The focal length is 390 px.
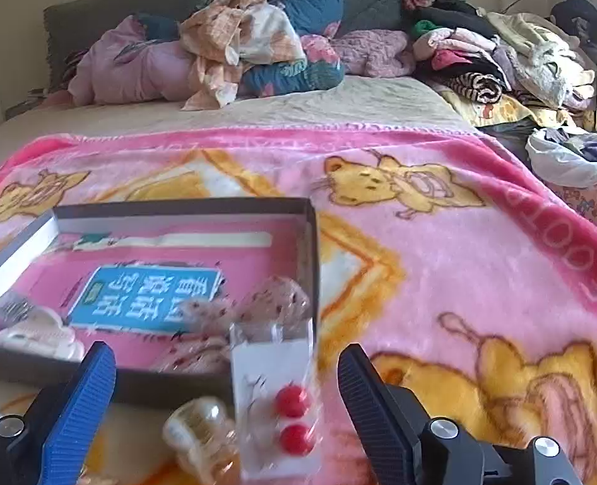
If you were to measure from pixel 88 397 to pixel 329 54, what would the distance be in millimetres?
1228

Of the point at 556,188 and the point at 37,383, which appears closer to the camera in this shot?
the point at 37,383

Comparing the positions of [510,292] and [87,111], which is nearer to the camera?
[510,292]

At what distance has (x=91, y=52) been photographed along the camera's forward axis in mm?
1609

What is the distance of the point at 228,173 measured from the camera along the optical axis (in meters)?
0.555

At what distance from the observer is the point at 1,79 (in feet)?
6.855

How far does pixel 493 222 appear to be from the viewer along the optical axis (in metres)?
0.406

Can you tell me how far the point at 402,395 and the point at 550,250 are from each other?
0.358m

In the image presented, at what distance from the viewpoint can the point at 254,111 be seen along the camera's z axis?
96.5 centimetres

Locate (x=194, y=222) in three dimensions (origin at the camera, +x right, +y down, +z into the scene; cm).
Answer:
(-10.8, -2.1, 39.6)

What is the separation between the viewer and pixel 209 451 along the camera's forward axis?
0.164 meters

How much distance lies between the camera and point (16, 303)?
0.253 metres

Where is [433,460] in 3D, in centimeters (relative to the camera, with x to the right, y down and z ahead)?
(3.1, 4.6, 7.1)

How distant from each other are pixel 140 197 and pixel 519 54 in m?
1.596

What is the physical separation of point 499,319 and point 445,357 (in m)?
0.069

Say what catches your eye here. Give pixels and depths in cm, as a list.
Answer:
- pink cartoon blanket [513,279]: 31.8 cm
- red earring card [281,412]: 17.1 cm

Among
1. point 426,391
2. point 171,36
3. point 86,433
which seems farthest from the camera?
point 171,36

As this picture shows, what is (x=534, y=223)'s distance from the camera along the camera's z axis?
0.387m
